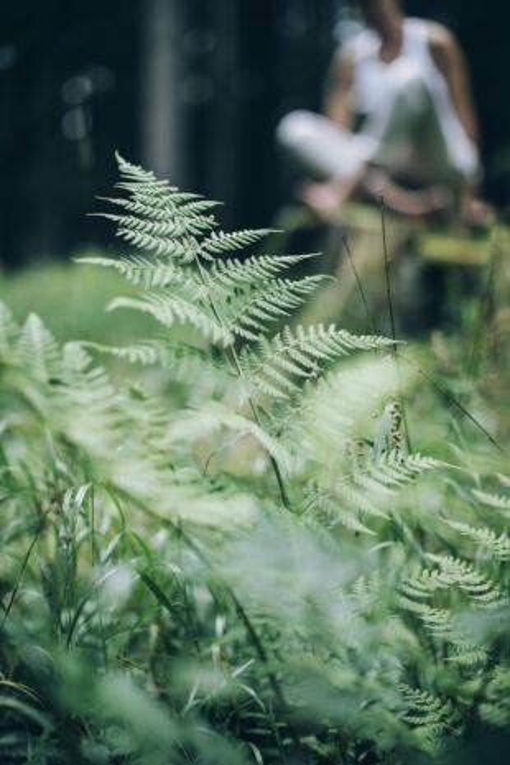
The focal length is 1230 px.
Prompt: For this image, is the camera closer to the spot at [33, 609] or not, when compared with the white pants @ [387, 137]?
Response: Yes

Prompt: What depth would a depth sensor at the camera report for the spot at [392, 171]?
Response: The depth is 3.70 m.

Prompt: By how much does the camera's distance to the spot at [500, 361] exceed its distance to the spot at [222, 336]?
Response: 0.46 m.

